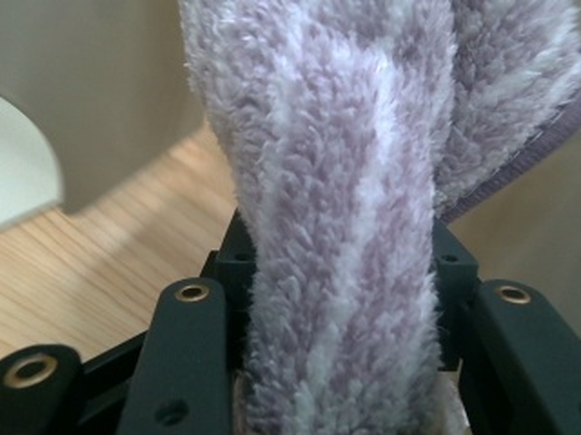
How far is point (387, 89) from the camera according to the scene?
7.4 cm

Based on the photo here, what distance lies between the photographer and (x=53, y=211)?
159 millimetres

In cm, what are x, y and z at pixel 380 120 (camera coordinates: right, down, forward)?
(1.7, -1.8, 7.3)

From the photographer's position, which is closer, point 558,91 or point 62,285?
point 558,91

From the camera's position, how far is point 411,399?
0.068 meters

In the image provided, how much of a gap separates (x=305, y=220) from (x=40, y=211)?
135mm

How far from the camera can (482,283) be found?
7.5 cm

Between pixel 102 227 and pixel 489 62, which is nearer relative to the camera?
pixel 489 62

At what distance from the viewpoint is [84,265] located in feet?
0.485

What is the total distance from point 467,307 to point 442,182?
0.038m

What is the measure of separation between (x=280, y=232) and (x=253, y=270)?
0.039 feet

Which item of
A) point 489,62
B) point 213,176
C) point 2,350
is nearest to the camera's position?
point 489,62

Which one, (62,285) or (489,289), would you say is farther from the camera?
(62,285)

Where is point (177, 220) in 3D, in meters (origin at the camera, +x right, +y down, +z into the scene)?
(-0.049, 0.001, 0.171)

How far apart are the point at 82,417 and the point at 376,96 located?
72 millimetres

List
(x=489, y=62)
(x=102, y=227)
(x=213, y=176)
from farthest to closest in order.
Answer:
(x=213, y=176), (x=102, y=227), (x=489, y=62)

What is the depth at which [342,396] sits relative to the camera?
0.215 ft

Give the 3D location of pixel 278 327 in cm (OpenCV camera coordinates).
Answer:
(-0.2, 1.9, 6.9)

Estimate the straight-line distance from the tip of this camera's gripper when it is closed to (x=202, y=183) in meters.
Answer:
0.095

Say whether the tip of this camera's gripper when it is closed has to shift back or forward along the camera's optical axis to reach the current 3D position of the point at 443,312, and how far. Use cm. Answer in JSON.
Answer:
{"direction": "back", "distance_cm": 3.4}

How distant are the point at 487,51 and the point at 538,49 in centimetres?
1.3

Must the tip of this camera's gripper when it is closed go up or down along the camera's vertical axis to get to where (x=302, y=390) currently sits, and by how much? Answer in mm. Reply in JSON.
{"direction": "down", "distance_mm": 22}

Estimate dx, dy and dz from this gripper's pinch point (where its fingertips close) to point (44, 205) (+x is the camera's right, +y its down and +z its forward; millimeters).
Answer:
(-110, -11, 48)

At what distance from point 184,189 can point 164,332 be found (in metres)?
0.128

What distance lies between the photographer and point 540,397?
4.9cm

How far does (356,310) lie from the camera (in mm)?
67

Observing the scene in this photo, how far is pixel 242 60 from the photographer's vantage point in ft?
0.239
